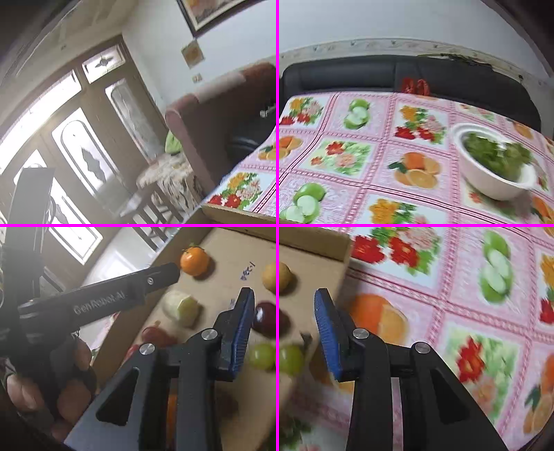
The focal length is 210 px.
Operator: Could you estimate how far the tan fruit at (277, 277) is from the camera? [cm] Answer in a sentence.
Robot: The depth is 18.6 cm.
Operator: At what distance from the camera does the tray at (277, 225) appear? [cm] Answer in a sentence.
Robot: I'd say 20.9 cm.
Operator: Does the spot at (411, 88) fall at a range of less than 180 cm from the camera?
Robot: yes
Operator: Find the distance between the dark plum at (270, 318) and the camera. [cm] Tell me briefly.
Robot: 16.3 cm from the camera.
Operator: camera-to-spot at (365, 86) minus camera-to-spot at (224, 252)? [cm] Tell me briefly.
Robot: by 73.1 cm
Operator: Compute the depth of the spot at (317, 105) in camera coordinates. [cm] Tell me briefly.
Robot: Somewhere near 38.3 cm.
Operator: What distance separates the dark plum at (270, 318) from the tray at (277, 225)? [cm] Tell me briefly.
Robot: 9.0 cm
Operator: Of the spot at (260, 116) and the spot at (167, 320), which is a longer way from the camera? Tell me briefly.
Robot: Looks like the spot at (260, 116).
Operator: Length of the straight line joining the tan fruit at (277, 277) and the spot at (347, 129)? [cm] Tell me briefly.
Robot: About 30.6 cm.
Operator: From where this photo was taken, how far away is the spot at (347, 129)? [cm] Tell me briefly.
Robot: About 34.1 cm.
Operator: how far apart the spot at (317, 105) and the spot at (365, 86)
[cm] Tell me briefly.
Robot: Looks like 98.4 cm.
